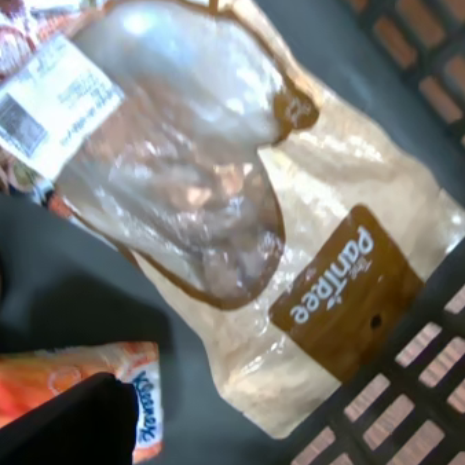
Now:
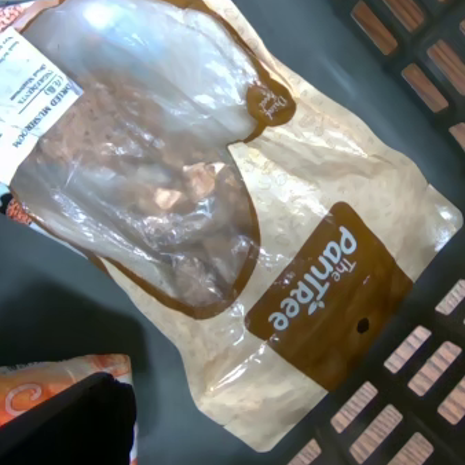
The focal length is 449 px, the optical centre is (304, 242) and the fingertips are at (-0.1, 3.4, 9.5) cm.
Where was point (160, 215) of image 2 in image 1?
[192, 212]
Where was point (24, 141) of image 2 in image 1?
[69, 139]
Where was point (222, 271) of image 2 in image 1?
[248, 266]
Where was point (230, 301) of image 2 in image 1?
[255, 295]
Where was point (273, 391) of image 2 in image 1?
[290, 381]
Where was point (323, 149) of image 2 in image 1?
[344, 154]
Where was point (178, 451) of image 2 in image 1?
[199, 436]
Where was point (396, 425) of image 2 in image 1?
[409, 414]
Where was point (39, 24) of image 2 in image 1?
[87, 33]
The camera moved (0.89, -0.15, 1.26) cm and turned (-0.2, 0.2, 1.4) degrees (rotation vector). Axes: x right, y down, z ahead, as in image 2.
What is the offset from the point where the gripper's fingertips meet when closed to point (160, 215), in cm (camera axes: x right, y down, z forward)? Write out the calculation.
In image 1: (192, 212)
Lens distortion: small
Without the rotation = (192, 212) rotated by (0.2, -0.2, -1.4) degrees = (190, 213)
Parallax in x = 190 − 160 = 30 px
Pixels from centre = 190 − 304 = -114 px
Depth = (focal length × move right − pixels from centre × move ahead) ÷ parallax = (449 × 0.89 − (-114) × 1.26) ÷ 30 = (399.61 − (-143.64)) ÷ 30 = 543.25 ÷ 30 = 18.1 cm
Right of the camera = (x − centre x) × depth ÷ focal length = (160 − 304) × 18.1 ÷ 449 = -5.8 cm
Down from the camera = (y − centre y) × depth ÷ focal length = (215 − 242) × 18.1 ÷ 449 = -1.1 cm
Offset = (right, down, depth) − fingertips = (-5.8, -1.1, 18.1) − (-0.1, 3.4, 9.5) = (-5.7, -4.5, 8.6) cm
If I closed now, would that point be between the fingertips? no
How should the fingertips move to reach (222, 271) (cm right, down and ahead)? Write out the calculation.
In image 1: (248, 266)
Lens distortion: small
Without the rotation = (248, 266) rotated by (0.2, -0.2, -1.4) degrees = (247, 266)
Parallax in x = 247 − 222 = 25 px
Pixels from centre = 247 − 304 = -57 px
Depth = (focal length × move right − pixels from centre × move ahead) ÷ parallax = (449 × 0.89 − (-57) × 1.26) ÷ 25 = (399.61 − (-71.82)) ÷ 25 = 471.43 ÷ 25 = 18.9 cm
Right of the camera = (x − centre x) × depth ÷ focal length = (222 − 304) × 18.9 ÷ 449 = -3.5 cm
Down from the camera = (y − centre y) × depth ÷ focal length = (271 − 242) × 18.9 ÷ 449 = 1.2 cm
Offset = (right, down, depth) − fingertips = (-3.5, 1.2, 18.9) − (-0.1, 3.4, 9.5) = (-3.4, -2.2, 9.4) cm
If I closed now, would that point be between the fingertips? no
